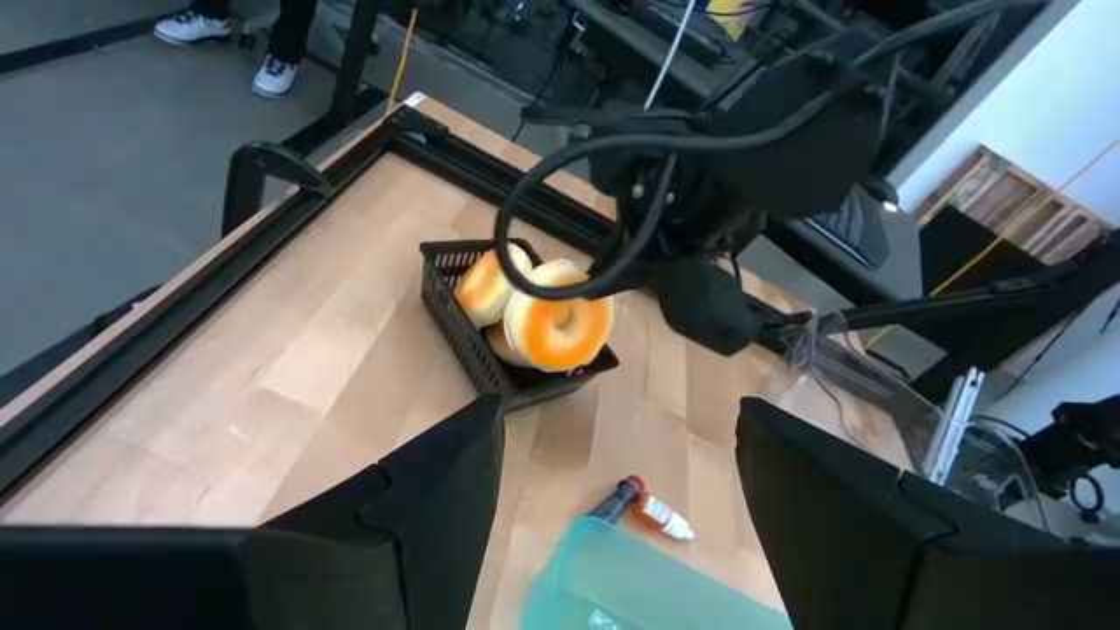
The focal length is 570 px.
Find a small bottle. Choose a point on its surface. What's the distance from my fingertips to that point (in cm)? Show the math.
Where the fingertips would meet: pixel (617, 419), depth ≈ 11.0 cm
Small bottle: pixel (651, 510), depth ≈ 43.2 cm
Ahead = object depth − fingertip depth = 43.2 − 11.0 = 32.2 cm
Right of the fingertips ≈ 5.6 cm
Down from the fingertips ≈ 12.6 cm
Total distance = √(ahead² + right² + down²) = √(32.2² + 5.6² + 12.6²) = 35.0 cm
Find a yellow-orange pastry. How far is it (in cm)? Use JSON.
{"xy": [557, 329], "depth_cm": 41.2}
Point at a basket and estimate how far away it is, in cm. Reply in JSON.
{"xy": [527, 385], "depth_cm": 43.7}
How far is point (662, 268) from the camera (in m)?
0.338
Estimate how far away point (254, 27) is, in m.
2.396
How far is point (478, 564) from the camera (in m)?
0.090
